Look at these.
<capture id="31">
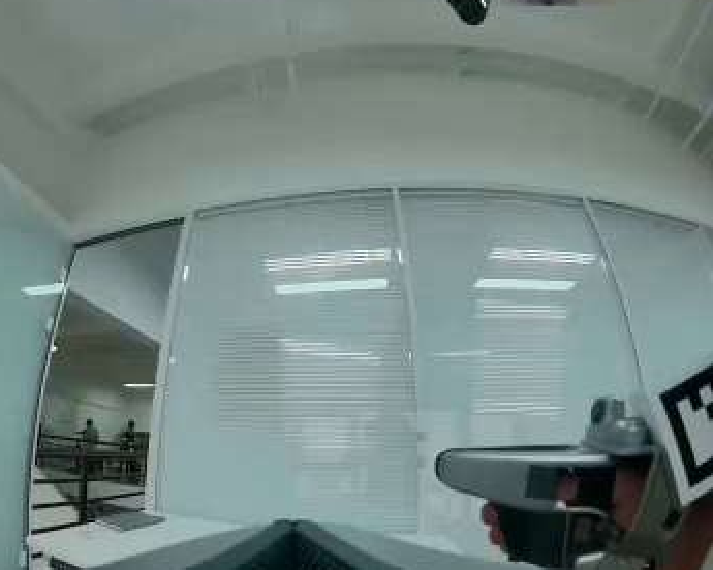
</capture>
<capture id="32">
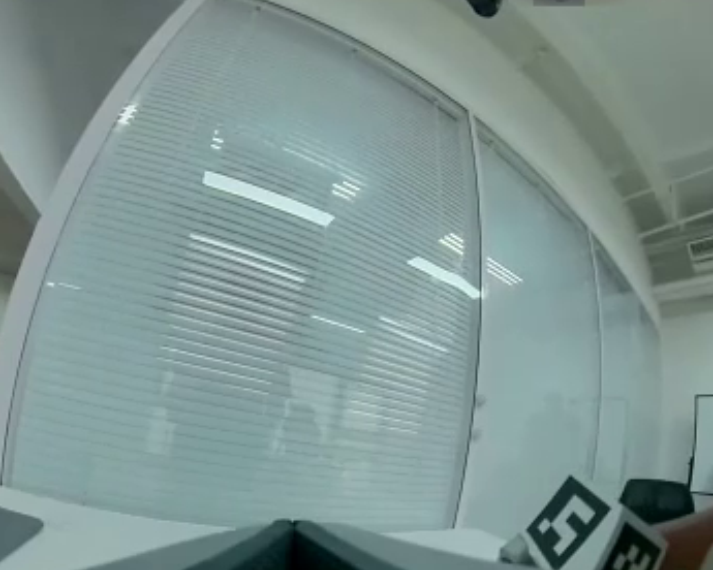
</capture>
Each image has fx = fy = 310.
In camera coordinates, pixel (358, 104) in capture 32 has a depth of ninety-six centimetres.
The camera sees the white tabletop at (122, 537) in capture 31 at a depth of fifty-two centimetres.
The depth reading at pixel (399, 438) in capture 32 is sixty-seven centimetres.
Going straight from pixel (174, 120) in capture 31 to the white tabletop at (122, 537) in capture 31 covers two hundred fifty centimetres.
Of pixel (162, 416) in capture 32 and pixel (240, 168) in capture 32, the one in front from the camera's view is pixel (162, 416) in capture 32.
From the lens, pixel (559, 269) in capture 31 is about one hundred thirty-nine centimetres away.
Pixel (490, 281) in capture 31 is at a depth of one hundred thirty-four centimetres.
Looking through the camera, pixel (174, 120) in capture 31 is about one hundred ninety-seven centimetres away.
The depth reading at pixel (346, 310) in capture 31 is one hundred twenty-seven centimetres.
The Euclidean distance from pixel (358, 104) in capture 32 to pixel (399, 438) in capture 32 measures ninety-six centimetres.
